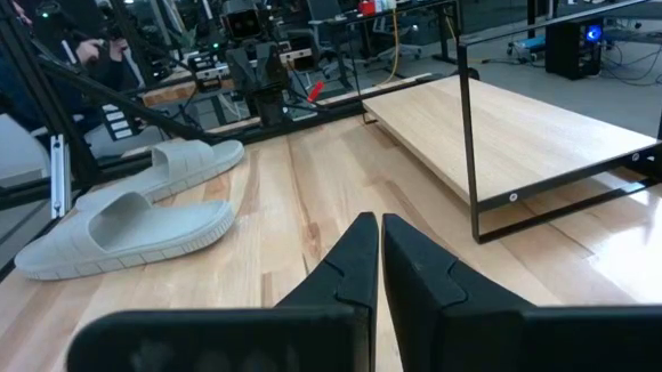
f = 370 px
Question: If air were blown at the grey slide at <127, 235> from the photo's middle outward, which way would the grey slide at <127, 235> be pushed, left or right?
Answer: left

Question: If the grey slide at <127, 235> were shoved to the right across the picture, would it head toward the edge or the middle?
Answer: the middle

